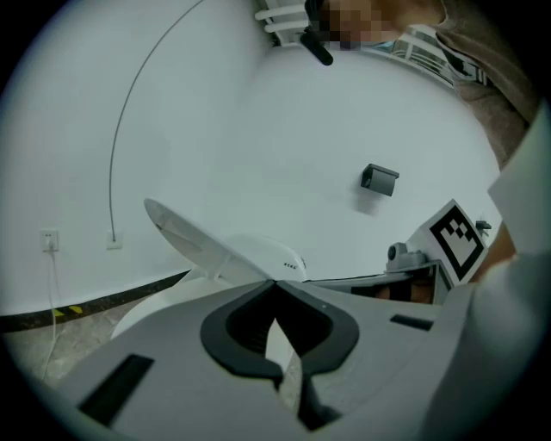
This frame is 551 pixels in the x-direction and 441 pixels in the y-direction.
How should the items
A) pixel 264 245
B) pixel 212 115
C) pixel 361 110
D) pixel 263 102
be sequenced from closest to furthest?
pixel 264 245 → pixel 361 110 → pixel 212 115 → pixel 263 102

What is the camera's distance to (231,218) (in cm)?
86.8

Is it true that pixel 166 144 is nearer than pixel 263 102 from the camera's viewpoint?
Yes

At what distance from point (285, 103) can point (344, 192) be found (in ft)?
2.64

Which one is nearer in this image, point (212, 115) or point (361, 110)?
point (361, 110)

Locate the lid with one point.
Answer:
(195,239)

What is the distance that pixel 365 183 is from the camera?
0.62 metres

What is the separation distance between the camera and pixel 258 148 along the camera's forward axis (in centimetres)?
83.4

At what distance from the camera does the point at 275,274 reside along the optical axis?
0.45 metres

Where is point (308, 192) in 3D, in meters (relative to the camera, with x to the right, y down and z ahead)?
(0.193, -0.155, 0.731)

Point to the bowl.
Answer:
(142,308)

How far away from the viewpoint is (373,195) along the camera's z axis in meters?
0.63

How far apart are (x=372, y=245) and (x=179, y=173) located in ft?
4.03

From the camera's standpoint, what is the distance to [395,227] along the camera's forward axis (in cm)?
58.1

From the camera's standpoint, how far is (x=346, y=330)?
1.57 inches

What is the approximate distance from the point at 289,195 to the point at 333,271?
50.9cm

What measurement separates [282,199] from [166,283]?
101.9 centimetres

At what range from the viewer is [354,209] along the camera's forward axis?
65.6cm

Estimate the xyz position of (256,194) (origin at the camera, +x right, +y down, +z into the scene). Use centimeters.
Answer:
(-11.8, -16.1, 82.1)

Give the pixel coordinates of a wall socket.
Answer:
(50, 239)
